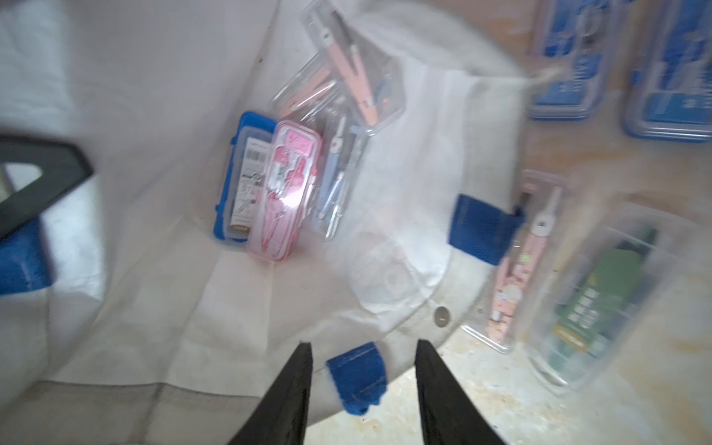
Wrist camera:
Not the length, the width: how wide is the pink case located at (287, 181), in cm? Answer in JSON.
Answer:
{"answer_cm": 5.2}
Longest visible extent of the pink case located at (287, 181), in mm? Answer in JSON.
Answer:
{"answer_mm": 152}
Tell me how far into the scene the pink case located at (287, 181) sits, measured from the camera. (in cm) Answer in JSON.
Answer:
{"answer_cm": 27.6}
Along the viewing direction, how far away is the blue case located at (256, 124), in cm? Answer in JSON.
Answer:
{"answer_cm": 27.3}
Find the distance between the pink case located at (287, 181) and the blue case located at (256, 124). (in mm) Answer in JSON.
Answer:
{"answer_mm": 67}
